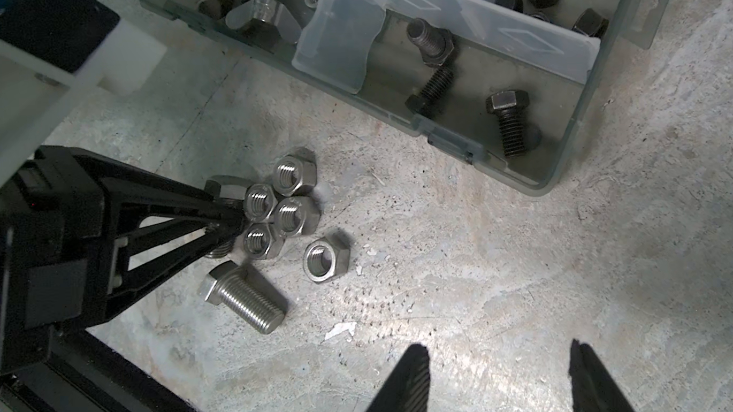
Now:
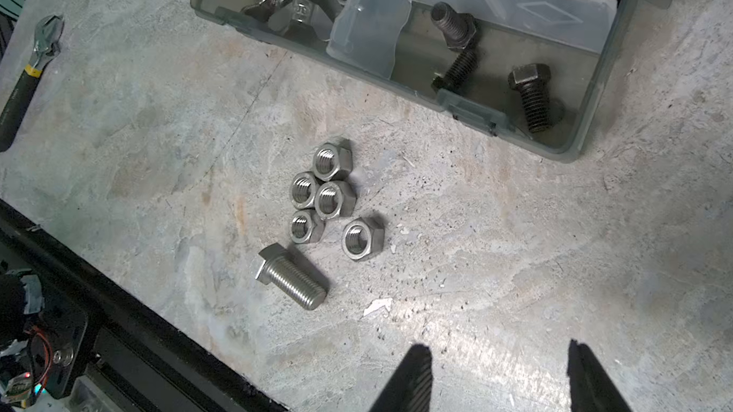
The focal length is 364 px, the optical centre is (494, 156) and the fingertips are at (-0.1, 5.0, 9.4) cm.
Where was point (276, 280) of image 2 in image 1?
[228, 301]
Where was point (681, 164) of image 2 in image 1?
[653, 198]
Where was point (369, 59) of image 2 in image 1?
[339, 71]
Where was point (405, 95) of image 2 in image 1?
[377, 116]
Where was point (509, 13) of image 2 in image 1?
[489, 35]
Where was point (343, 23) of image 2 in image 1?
[312, 32]
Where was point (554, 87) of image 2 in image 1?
[532, 113]
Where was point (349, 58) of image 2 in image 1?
[317, 71]
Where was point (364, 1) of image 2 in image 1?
[335, 7]
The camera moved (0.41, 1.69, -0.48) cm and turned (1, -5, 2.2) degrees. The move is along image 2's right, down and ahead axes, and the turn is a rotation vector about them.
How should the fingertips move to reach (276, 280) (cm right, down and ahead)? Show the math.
Match in image 1: (228, 301)
Lens distortion: small
With the camera's turn undone = (228, 301) rotated by (-1, 5, -2.2) degrees = (278, 309)
Parallax in y = 309 − 280 = 29 px
Pixels from centre = 309 − 156 = 153 px
Depth = (focal length × move down − pixels from centre × move ahead) / parallax = (364 × 1.69 − 153 × (-0.48)) / 29 = (615.16 − (-73.44)) / 29 = 688.6 / 29 = 23.7 cm
Right of the camera ≈ -14.3 cm
Down from the camera ≈ 7.6 cm
Offset = (right, down, depth) − fingertips = (-14.3, 7.6, 23.7) − (-0.1, 5.0, 9.4) = (-14.2, 2.6, 14.3) cm
Is that point where the fingertips would close? no
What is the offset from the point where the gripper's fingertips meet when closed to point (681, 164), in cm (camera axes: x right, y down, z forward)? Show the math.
Match in image 1: (653, 198)
Lens distortion: small
With the camera's turn undone = (653, 198) rotated by (-1, 5, -2.2) degrees = (695, 199)
Parallax in y = 199 − 164 = 35 px
Pixels from centre = 199 − 156 = 43 px
Depth = (focal length × move down − pixels from centre × move ahead) / parallax = (364 × 1.69 − 43 × (-0.48)) / 35 = (615.16 − (-20.64)) / 35 = 635.8 / 35 = 18.2 cm
Right of the camera = (x − centre x) × depth / focal length = (681 − 494) × 18.2 / 364 = 9.3 cm
Down from the camera = (y − centre y) × depth / focal length = (164 − 156) × 18.2 / 364 = 0.4 cm
Offset = (right, down, depth) − fingertips = (9.3, 0.4, 18.2) − (-0.1, 5.0, 9.4) = (9.4, -4.6, 8.8) cm
Is that point where the fingertips would close? no
